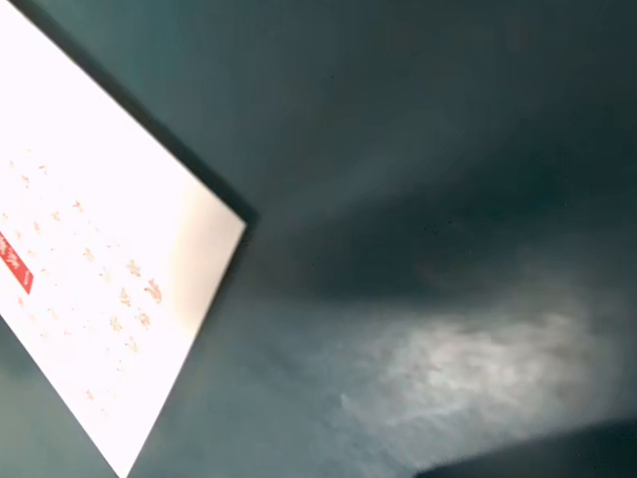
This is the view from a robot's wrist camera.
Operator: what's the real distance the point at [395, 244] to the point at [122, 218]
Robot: The distance is about 2.6 in.
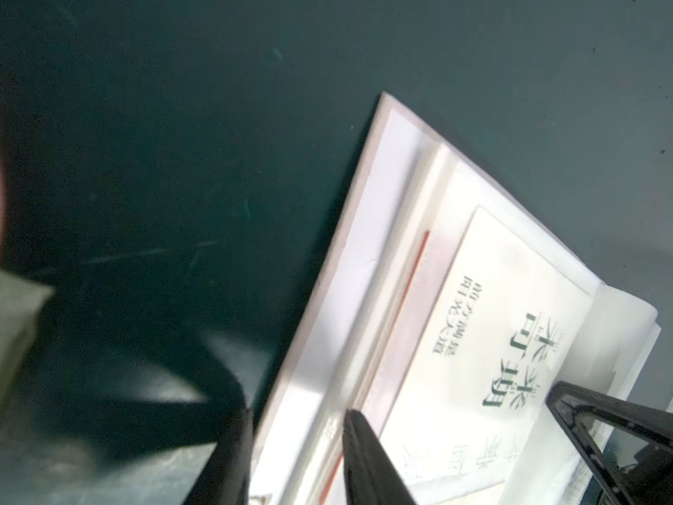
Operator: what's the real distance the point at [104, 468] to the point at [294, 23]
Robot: The distance is about 4.2 in.
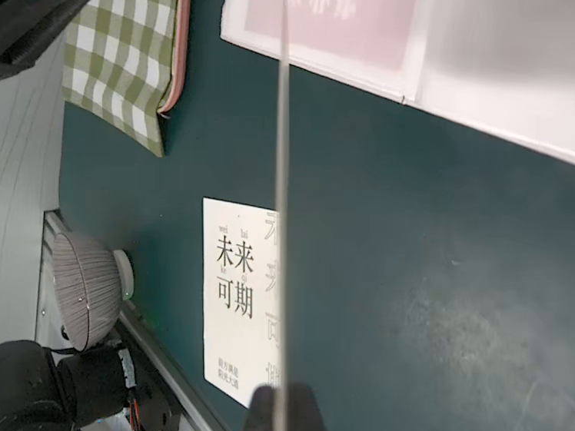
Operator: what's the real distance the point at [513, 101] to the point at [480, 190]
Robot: The distance is about 1.7 in.
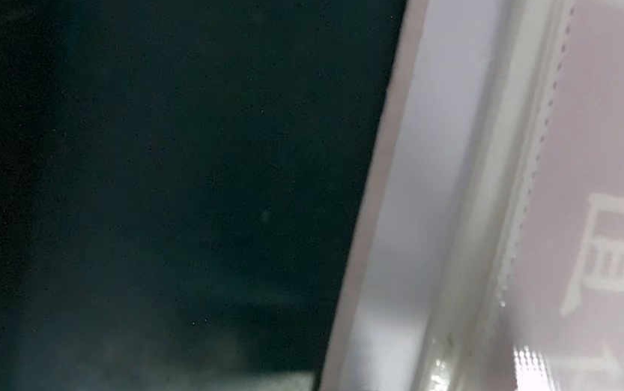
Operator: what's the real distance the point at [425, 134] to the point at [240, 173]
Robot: The distance is about 1.3 in.
